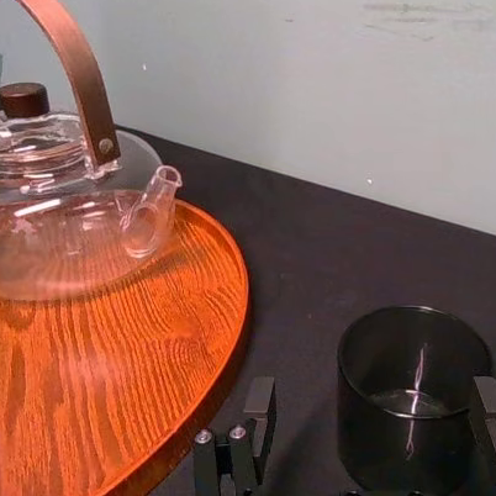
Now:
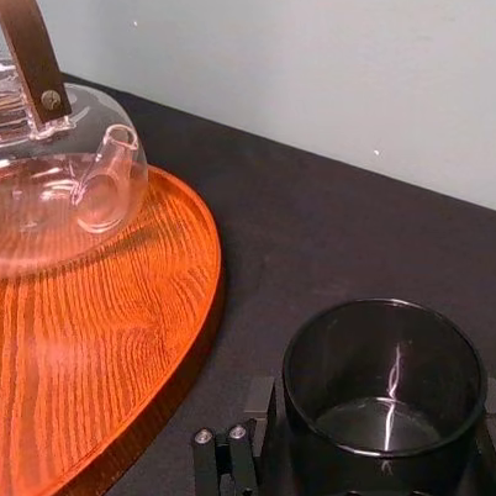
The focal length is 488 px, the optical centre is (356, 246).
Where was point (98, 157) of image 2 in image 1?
[145, 193]
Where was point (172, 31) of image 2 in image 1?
[181, 76]
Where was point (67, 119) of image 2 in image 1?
[116, 161]
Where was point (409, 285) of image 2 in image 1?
[410, 295]
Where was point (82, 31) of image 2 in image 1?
hidden
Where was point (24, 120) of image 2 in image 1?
[75, 163]
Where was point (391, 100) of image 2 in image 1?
[383, 136]
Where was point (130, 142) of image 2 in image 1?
[175, 180]
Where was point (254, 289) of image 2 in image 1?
[276, 301]
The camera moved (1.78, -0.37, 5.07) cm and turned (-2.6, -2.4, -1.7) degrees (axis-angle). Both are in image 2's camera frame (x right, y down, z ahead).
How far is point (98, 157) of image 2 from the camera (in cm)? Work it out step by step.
Match in image 1: (145, 193)
Lens distortion: small
Without the rotation = (145, 193) rotated by (2.6, 2.4, 1.7) degrees = (170, 166)
Shift in x = 170 - 98 = 72 px
Pixels from centre = 170 - 356 = -186 px
Depth = (focal length × move right - pixels from centre × move ahead) / shift = (488 × 1.78 - (-186) × 5.07) / 72 = (868.64 - (-943.02)) / 72 = 1811.66 / 72 = 25.2 cm
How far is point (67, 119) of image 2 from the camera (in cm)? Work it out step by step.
Match in image 1: (116, 161)
Lens distortion: small
Without the rotation = (116, 161) rotated by (2.6, 2.4, 1.7) degrees = (142, 133)
Shift in x = 142 - 67 = 75 px
Pixels from centre = 142 - 356 = -214 px
Depth = (focal length × move right - pixels from centre × move ahead) / shift = (488 × 1.78 - (-214) × 5.07) / 75 = (868.64 - (-1084.98)) / 75 = 1953.62 / 75 = 26.0 cm
